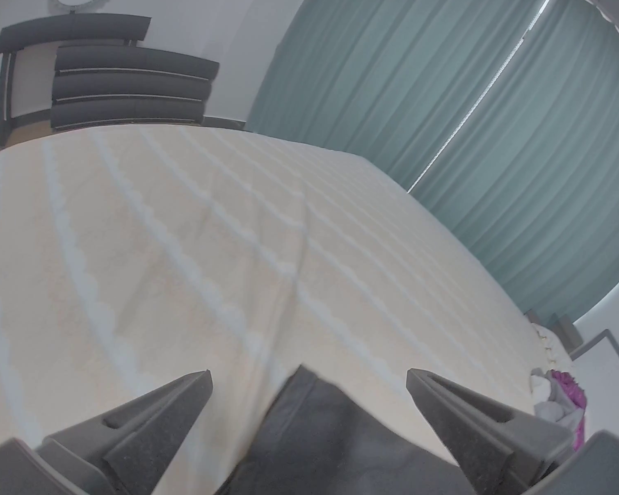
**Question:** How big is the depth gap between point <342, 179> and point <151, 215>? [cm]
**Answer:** 40.2cm.

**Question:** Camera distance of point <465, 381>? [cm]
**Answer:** 22.4cm.

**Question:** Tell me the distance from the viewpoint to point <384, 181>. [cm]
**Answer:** 96.9cm.

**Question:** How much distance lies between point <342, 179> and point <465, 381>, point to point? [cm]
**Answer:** 53.6cm.

